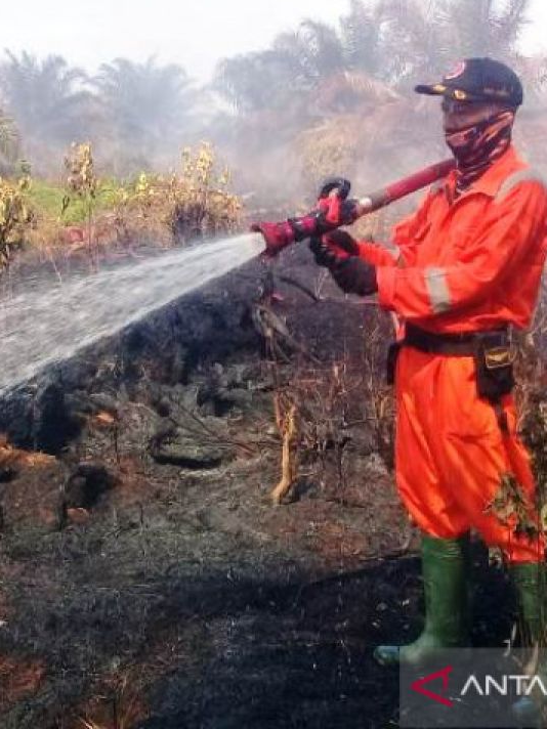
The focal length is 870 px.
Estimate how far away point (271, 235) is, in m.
2.496
